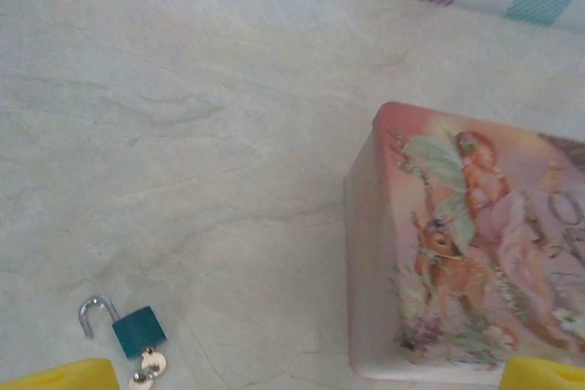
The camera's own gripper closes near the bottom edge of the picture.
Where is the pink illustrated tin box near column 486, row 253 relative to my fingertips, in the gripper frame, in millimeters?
Right: 107 millimeters, down: 36 millimeters, forward: 129 millimeters
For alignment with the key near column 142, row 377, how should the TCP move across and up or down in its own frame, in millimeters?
Left: 99 millimeters, down: 106 millimeters
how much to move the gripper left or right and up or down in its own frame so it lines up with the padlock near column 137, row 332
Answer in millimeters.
Left: 103 millimeters, down: 83 millimeters
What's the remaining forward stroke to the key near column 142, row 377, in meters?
0.100 meters
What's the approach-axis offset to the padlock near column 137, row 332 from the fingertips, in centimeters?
11.5 centimeters
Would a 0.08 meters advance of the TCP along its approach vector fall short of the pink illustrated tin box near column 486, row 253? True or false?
True
